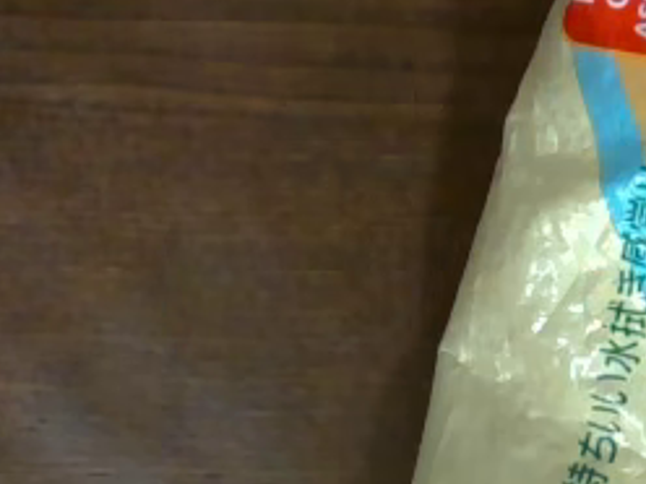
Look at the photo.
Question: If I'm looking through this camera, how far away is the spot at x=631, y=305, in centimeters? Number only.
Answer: 12.9

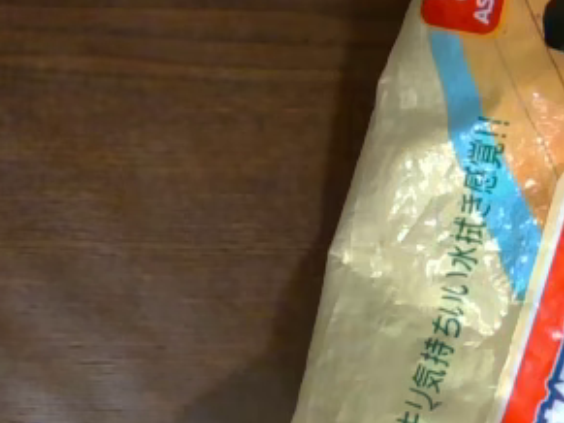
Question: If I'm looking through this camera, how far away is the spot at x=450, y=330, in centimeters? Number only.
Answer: 13.9

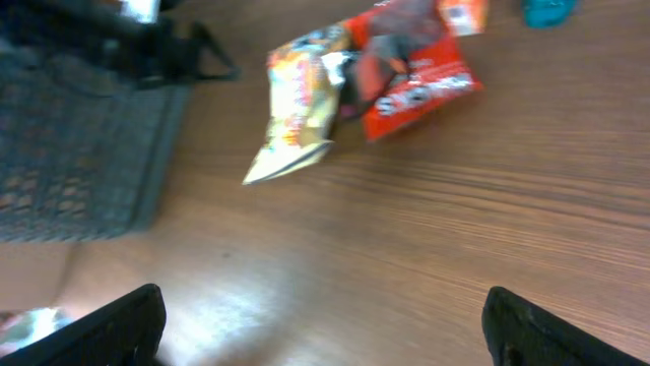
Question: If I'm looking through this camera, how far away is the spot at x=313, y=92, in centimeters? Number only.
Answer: 38.0

